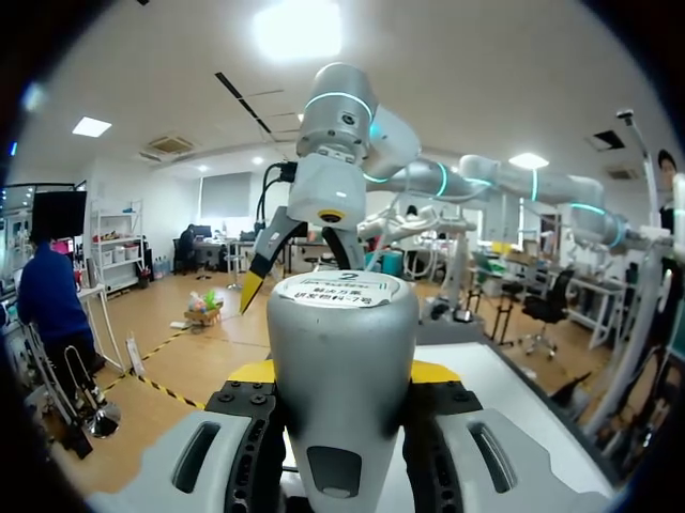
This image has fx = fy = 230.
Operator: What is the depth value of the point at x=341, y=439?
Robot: 6 centimetres
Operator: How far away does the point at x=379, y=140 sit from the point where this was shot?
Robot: 31 centimetres
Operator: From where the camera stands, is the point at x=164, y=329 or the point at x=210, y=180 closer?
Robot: The point at x=164, y=329
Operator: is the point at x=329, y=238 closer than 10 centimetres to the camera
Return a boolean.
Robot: False
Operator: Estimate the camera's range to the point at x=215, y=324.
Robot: 226 centimetres
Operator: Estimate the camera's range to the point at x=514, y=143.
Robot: 244 centimetres
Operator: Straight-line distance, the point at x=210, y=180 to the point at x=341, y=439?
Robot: 601 centimetres
